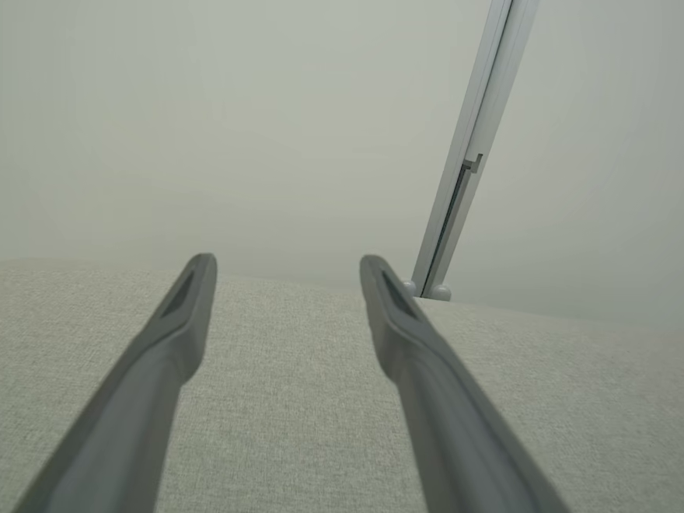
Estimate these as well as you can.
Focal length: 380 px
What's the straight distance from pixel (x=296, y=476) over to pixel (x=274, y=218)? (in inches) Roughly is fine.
21in.
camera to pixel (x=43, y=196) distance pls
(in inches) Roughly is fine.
26in.
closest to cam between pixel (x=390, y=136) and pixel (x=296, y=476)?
Pixel (x=296, y=476).
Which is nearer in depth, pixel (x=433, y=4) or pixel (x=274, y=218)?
Pixel (x=433, y=4).
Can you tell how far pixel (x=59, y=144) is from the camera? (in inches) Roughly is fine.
25in.
